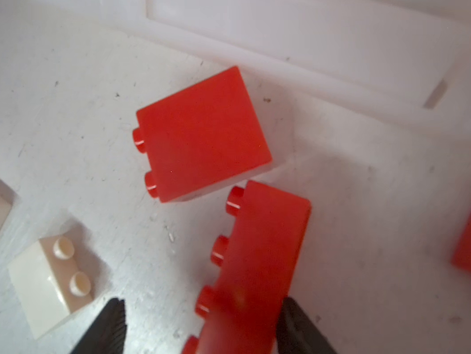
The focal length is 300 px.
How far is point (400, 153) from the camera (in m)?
0.110
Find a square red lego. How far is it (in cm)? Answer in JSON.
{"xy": [202, 134], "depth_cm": 9.8}
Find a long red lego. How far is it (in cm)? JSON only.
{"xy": [247, 294], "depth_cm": 8.7}
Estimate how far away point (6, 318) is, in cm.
14.2
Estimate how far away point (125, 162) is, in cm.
13.8
